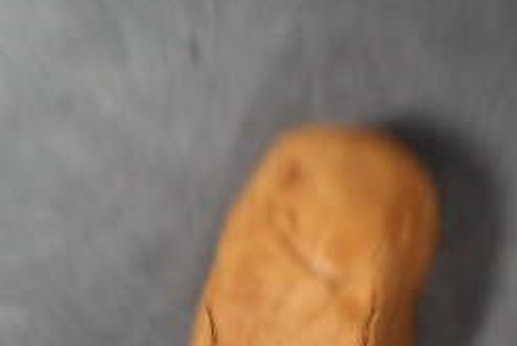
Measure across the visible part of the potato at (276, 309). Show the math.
Real size ≈ 5.2 cm
Edges: (203, 291), (410, 342)
Apparent size = √((410 − 203)² + (342 − 291)²) = 213 px
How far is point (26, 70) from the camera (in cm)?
29.8
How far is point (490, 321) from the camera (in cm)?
23.5
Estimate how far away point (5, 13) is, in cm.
30.4
